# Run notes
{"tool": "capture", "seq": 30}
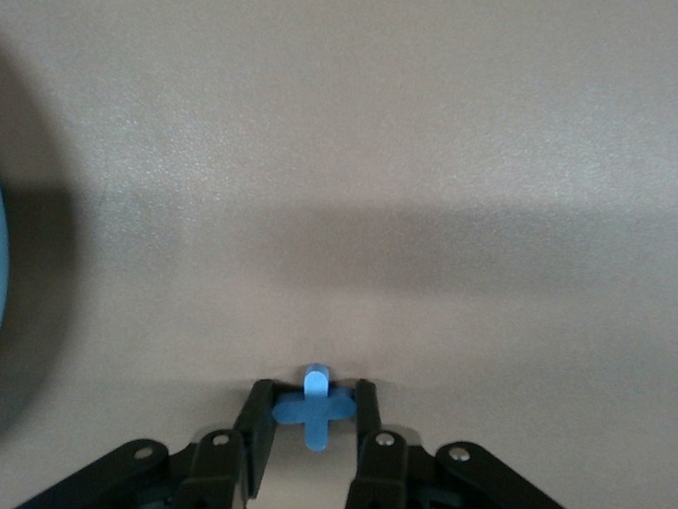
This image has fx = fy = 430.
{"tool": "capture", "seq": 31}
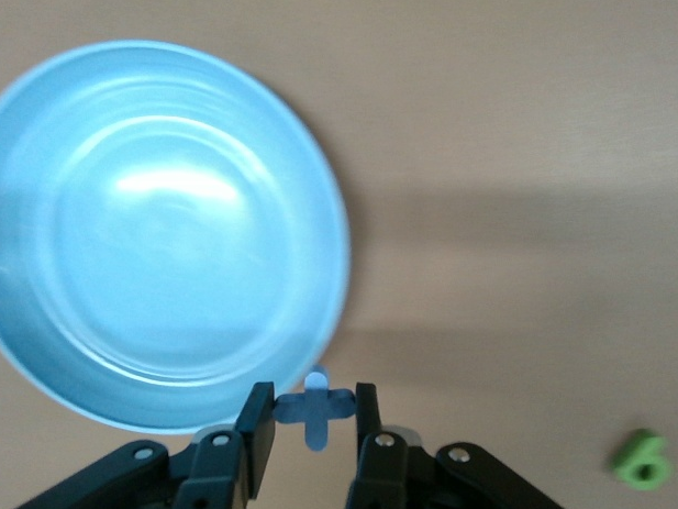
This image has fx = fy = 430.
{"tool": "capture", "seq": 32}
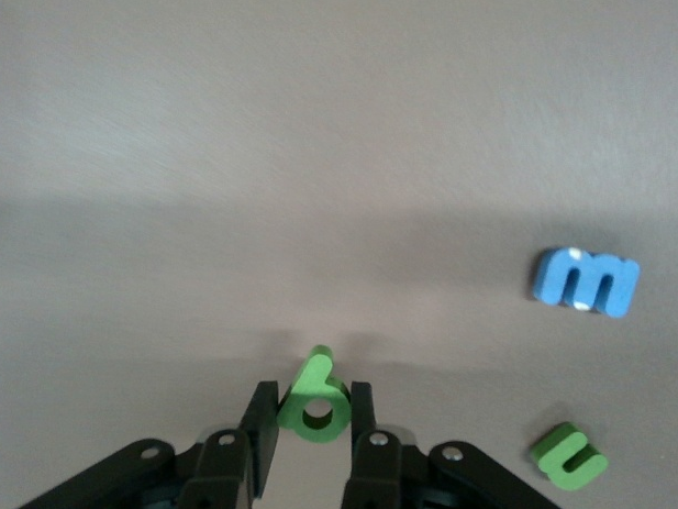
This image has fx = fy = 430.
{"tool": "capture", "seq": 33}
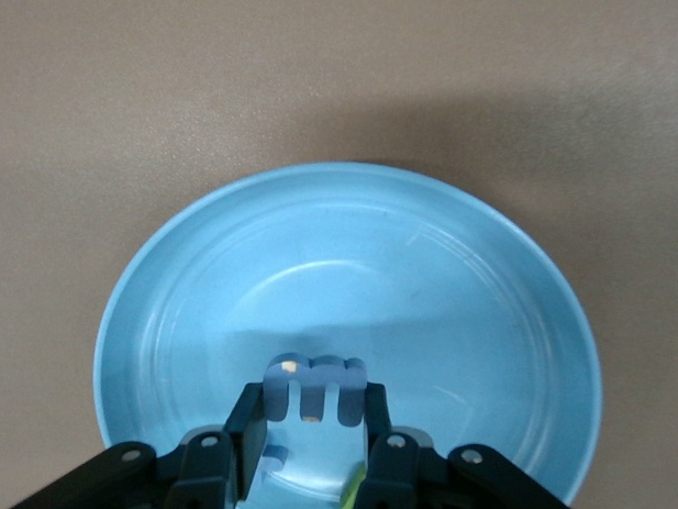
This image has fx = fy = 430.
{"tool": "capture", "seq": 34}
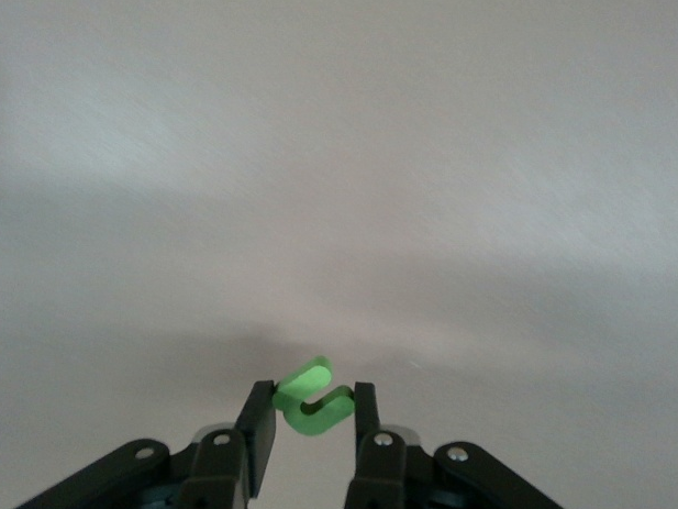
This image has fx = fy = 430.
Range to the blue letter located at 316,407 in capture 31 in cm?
Approximately 14.9 cm.
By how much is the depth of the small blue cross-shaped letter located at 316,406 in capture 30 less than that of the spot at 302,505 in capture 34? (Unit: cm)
6.8 cm.
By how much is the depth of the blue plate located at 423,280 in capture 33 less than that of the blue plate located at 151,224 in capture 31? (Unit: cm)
5.8 cm.
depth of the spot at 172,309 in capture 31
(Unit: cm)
Approximately 23.9 cm.
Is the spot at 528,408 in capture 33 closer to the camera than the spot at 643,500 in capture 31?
Yes.
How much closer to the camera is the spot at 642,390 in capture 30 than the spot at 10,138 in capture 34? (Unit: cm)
4.0 cm.
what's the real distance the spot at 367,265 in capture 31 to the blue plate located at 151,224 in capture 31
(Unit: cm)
Approximately 12.0 cm.
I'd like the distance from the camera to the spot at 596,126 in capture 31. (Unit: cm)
Approximately 21.8 cm.
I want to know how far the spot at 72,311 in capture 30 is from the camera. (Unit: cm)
Approximately 14.9 cm.
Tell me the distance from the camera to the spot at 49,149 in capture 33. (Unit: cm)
Approximately 17.7 cm.
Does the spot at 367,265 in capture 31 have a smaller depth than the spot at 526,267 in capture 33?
No.
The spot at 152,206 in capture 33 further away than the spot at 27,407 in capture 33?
No.
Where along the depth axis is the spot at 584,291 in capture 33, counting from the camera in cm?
Approximately 17.5 cm.
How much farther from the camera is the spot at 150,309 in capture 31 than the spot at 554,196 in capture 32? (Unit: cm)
6.7 cm.
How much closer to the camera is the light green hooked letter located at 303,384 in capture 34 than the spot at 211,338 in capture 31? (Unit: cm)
9.3 cm.
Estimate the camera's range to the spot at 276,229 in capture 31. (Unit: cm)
Approximately 22.8 cm.
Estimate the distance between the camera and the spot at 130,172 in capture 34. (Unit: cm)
Approximately 20.3 cm.
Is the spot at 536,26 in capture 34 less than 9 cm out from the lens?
No.
